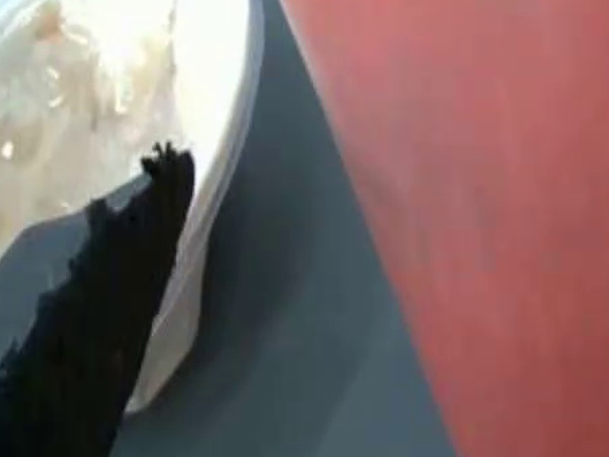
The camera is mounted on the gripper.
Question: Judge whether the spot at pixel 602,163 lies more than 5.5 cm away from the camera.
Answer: Yes.

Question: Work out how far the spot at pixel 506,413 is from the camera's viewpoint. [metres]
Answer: 0.127 m.

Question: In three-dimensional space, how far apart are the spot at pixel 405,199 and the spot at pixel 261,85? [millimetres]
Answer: 252 mm.

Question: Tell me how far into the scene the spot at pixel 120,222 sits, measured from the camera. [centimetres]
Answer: 10.2 cm.

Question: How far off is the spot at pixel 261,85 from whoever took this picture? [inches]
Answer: 13.5 in.

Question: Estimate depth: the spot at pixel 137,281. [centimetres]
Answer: 10.6 cm.

